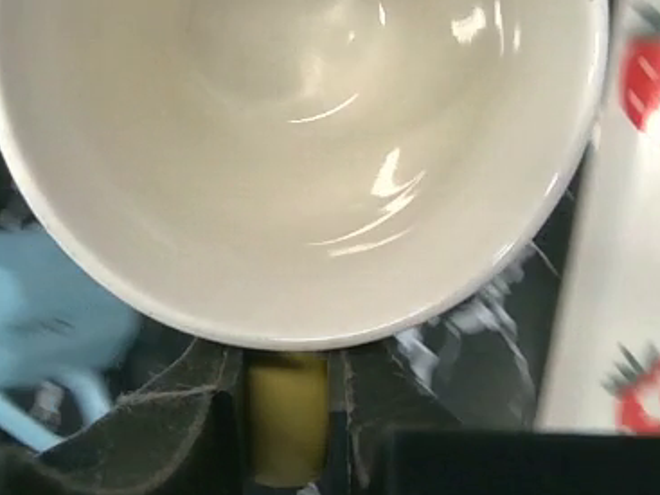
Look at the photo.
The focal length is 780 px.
The point at (222, 321) appears at a camera distance of 10.8cm.
The camera sees the point at (308, 117) at a depth of 13.2cm.
Seen from the camera, of the point at (38, 407) and the point at (155, 468) the further one is the point at (38, 407).
